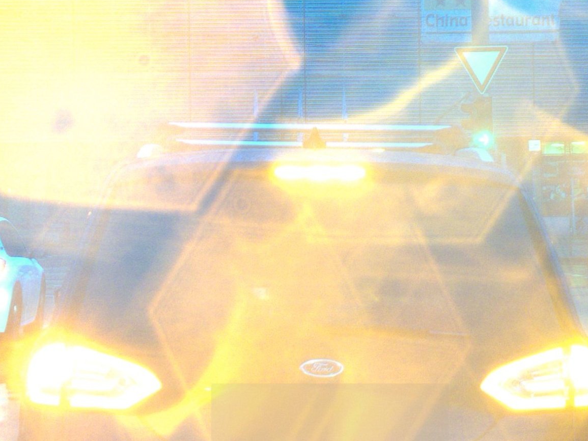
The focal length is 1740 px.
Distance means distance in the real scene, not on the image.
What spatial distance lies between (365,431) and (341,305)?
1.12 feet

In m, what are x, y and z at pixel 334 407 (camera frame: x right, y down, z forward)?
(0.11, 0.50, 4.67)

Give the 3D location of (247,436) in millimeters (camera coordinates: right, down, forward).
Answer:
(-125, 574, 4683)

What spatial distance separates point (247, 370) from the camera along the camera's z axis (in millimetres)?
4735

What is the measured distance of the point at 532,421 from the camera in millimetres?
4814

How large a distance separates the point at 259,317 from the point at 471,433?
65 cm

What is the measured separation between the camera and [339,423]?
15.5 ft

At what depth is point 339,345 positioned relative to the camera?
472 centimetres

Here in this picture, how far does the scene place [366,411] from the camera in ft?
15.4

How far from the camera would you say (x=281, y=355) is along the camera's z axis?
4696 millimetres

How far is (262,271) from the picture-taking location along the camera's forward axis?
474cm

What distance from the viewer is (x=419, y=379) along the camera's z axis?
470cm

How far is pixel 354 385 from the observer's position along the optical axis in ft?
15.5

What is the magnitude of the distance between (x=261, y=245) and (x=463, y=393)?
26.7 inches

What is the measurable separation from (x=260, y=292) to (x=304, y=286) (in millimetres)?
124

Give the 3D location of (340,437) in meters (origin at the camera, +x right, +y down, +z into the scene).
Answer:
(0.13, 0.58, 4.71)

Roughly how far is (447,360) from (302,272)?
0.46 m

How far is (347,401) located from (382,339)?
194mm
